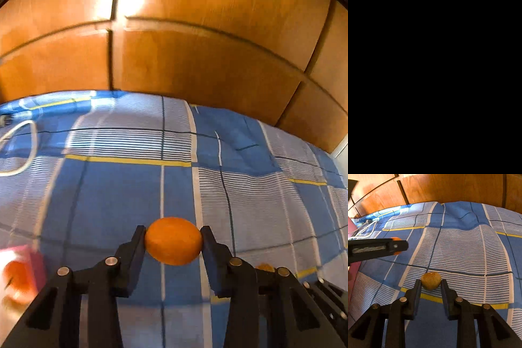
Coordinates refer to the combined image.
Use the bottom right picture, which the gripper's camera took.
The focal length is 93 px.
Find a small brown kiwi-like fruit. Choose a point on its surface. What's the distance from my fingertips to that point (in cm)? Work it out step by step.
Where the fingertips would meet: pixel (431, 282), depth ~ 12.9 cm
Small brown kiwi-like fruit: pixel (431, 281), depth ~ 10.9 cm
Ahead = object depth - fingertip depth = 10.9 - 12.9 = -2.0 cm
Right of the fingertips ~ 0.0 cm
Down from the fingertips ~ -0.7 cm
Straight-line distance = sqrt(ahead**2 + right**2 + down**2) = sqrt((-2.0)**2 + 0.0**2 + (-0.7)**2) = 2.1 cm
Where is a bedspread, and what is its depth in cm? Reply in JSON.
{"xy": [463, 249], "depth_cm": 15.8}
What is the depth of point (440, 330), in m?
0.090
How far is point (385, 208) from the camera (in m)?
0.377
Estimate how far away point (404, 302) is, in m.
0.071
